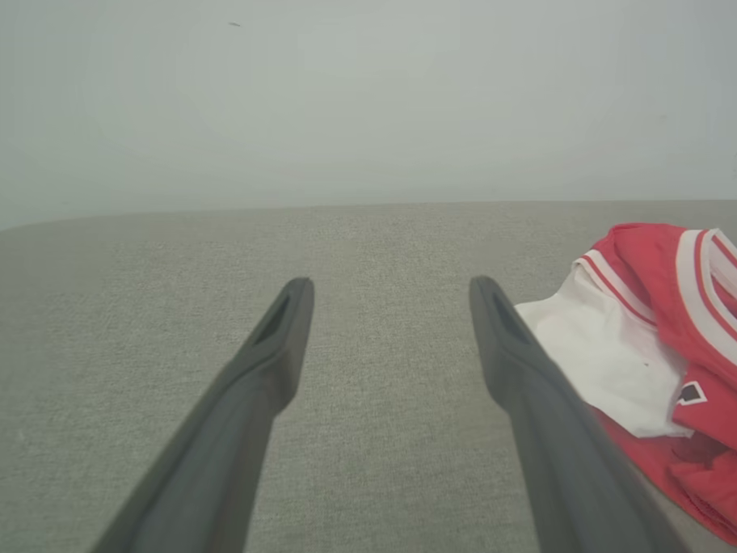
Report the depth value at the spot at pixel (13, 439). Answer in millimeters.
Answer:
About 224 mm
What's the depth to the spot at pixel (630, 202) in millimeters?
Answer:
About 450 mm
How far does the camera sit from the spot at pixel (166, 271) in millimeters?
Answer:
About 336 mm
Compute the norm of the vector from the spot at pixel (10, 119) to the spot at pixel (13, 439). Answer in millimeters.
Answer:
About 459 mm
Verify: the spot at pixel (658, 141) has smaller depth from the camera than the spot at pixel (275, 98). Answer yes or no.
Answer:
No
